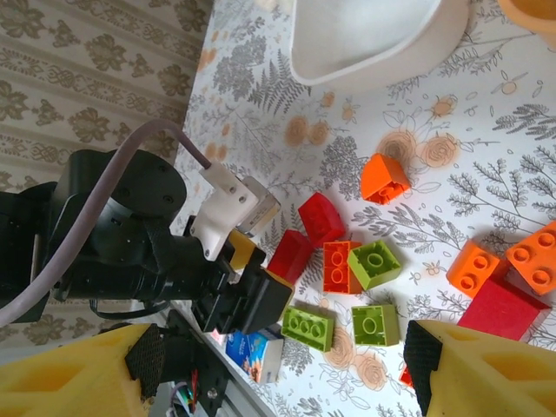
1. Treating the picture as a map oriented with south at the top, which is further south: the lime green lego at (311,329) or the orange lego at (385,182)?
the orange lego
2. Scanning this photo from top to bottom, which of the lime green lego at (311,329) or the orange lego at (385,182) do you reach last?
the lime green lego
